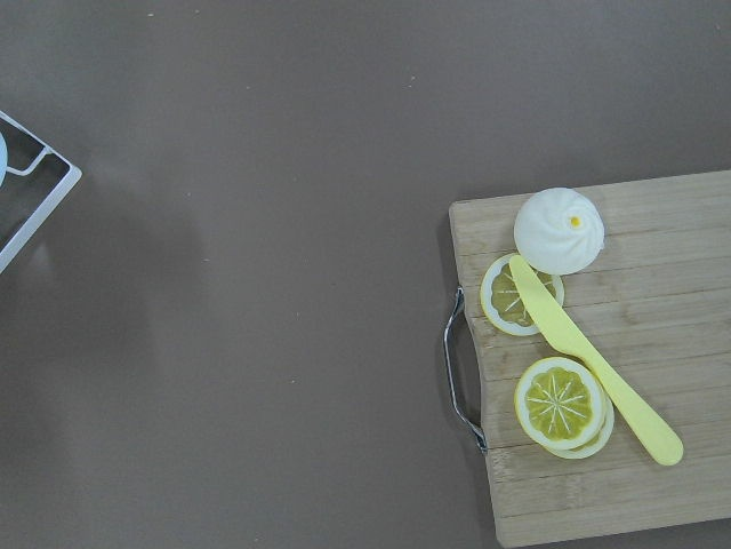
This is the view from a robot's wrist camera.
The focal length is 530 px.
Operator: Find the distance between the spot at column 649, row 467 and the camera.
Options: 0.360 m | 0.775 m | 0.167 m | 0.078 m
Robot: 0.360 m
Operator: Along the viewing direction, how far away is the spot at column 414, row 157?
Options: 1.218 m | 2.118 m | 0.403 m | 0.701 m
Robot: 0.403 m
Operator: From the camera, how far is the spot at column 392, row 358?
Options: 0.666 m | 0.382 m
Robot: 0.382 m
Operator: Let me know the depth of the spot at column 637, row 136.
Options: 0.407 m | 0.627 m | 0.966 m | 1.489 m
Robot: 0.407 m
Operator: Can you measure the spot at column 657, row 494 to the spot at column 392, row 358?
Options: 0.315 m | 0.497 m | 0.200 m | 0.127 m
Robot: 0.200 m
Operator: camera to the spot at column 152, row 54 distance pls
Options: 1.749 m | 3.601 m | 0.850 m | 0.413 m
Robot: 0.413 m
